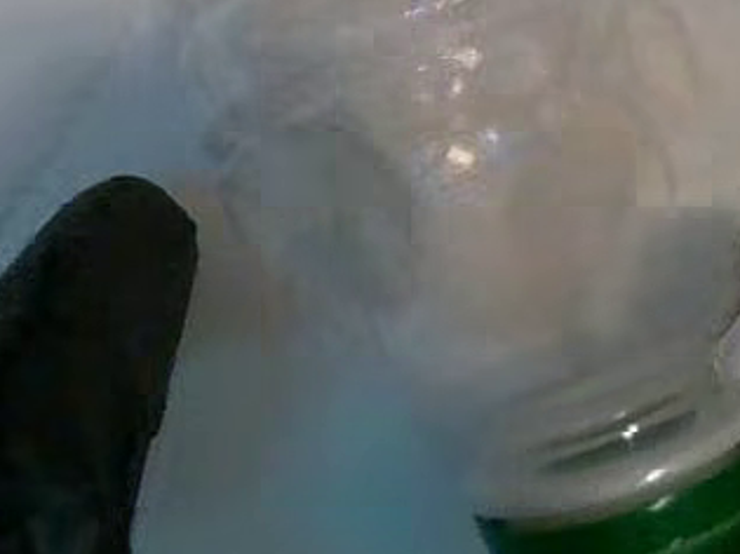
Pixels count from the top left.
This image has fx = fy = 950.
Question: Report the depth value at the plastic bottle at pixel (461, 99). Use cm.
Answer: Roughly 8.1 cm.

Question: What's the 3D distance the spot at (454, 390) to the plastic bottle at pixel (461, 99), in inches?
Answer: Roughly 1.0 in.

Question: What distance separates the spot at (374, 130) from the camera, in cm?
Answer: Approximately 8.2 cm.

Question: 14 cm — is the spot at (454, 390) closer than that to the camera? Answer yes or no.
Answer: yes

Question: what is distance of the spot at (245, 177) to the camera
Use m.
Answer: It's 0.095 m away.

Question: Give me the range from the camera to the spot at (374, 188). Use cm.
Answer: Roughly 8.4 cm from the viewpoint.

